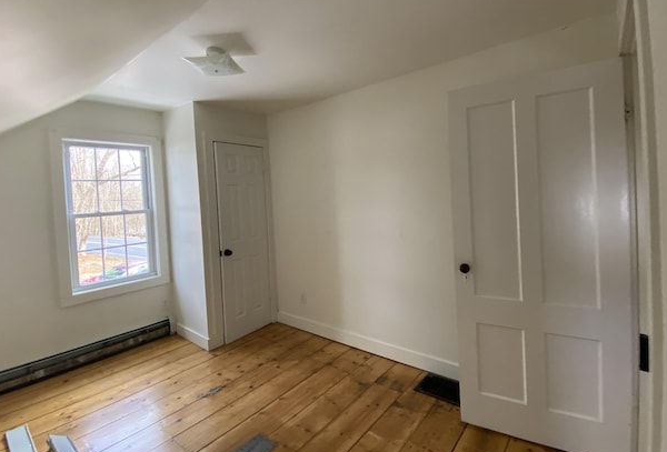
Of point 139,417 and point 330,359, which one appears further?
point 330,359

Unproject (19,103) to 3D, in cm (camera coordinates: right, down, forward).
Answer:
(-175, -68, 183)

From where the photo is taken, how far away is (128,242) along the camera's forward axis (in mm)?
3420

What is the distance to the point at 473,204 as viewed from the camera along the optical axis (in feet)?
6.48

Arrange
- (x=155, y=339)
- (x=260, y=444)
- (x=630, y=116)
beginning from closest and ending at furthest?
(x=630, y=116) → (x=260, y=444) → (x=155, y=339)

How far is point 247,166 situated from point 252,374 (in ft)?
6.92

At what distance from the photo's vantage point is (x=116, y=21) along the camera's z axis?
135cm

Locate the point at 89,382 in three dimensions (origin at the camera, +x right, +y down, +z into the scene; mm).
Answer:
(-2034, 1307, 2715)

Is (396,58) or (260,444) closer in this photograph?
(260,444)

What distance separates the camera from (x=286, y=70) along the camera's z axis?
250 cm

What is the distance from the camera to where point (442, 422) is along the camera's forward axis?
207 cm

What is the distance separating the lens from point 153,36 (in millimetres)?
1680

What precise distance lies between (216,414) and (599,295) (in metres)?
2.43

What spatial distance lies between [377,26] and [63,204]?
9.94ft

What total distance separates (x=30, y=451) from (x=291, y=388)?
157 cm

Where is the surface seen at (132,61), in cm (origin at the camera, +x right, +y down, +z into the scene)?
(-136, -111, 222)

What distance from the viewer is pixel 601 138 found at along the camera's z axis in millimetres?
1643

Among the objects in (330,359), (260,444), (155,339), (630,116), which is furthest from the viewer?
(155,339)

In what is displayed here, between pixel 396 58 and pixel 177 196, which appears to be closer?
pixel 396 58

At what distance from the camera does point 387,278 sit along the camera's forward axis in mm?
2906

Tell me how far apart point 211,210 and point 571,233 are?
293cm

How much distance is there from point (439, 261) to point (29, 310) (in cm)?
345

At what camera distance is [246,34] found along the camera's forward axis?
6.34 ft
